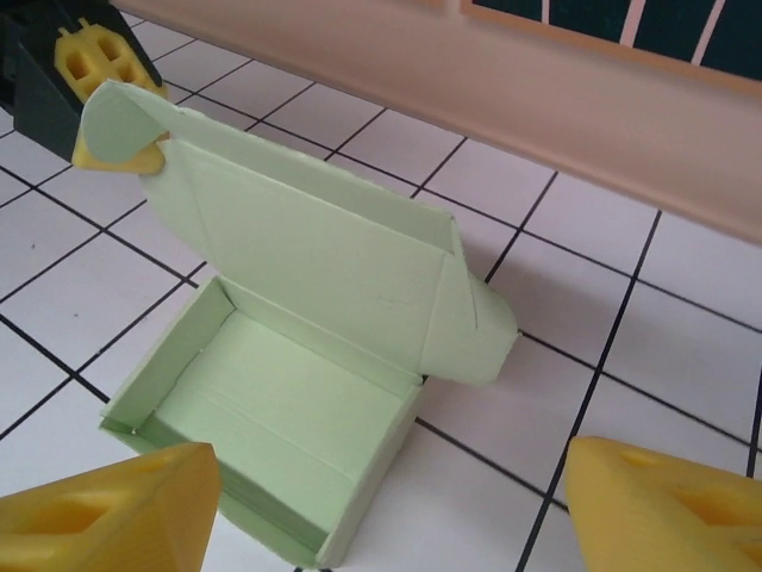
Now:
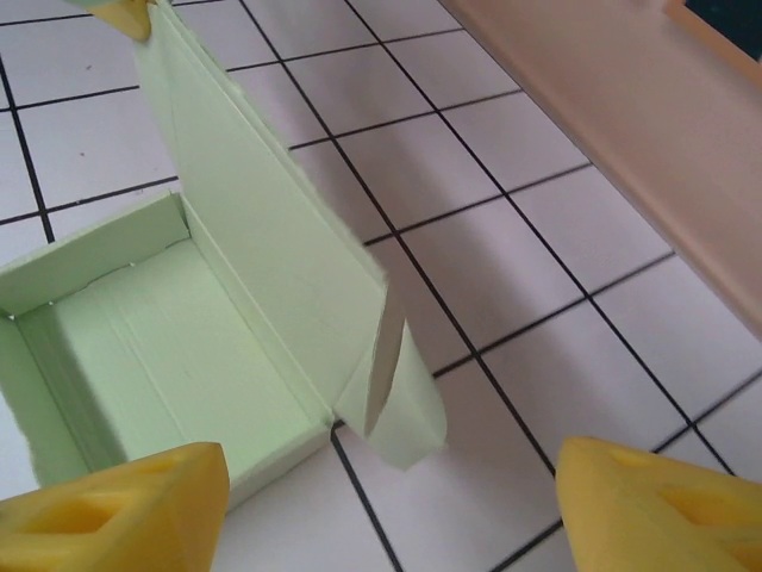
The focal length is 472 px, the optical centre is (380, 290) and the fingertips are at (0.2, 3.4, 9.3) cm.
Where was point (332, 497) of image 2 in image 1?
[439, 459]
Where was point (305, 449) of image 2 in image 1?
[406, 422]
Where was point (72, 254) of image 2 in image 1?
[162, 358]
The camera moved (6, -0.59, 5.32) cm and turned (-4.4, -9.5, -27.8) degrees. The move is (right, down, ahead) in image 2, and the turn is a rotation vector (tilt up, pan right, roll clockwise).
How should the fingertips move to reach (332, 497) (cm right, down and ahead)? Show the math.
Same point in image 1: (439, 459)
Lens distortion: small
With the camera's turn undone = (439, 459) rotated by (4.4, 9.5, 27.8) degrees = (437, 450)
Shift in x = 437 − 332 = 105 px
Pixels from centre = 437 − 380 = 57 px
Depth = (focal length × move right − pixels from centre × move ahead) ÷ shift = (472 × 6 − 57 × 5.32) ÷ 105 = (2832 − 303.24) ÷ 105 = 2528.76 ÷ 105 = 24.1 cm
Right of the camera = (x − centre x) × depth ÷ focal length = (332 − 380) × 24.1 ÷ 472 = -2.5 cm
Down from the camera = (y − centre y) × depth ÷ focal length = (497 − 290) × 24.1 ÷ 472 = 10.6 cm
From the fingertips = (right, down, depth) − fingertips = (-2.5, 10.6, 24.1) − (0.2, 3.4, 9.3) = (-2.7, 7.2, 14.8) cm
Is that point where the fingertips would close? no
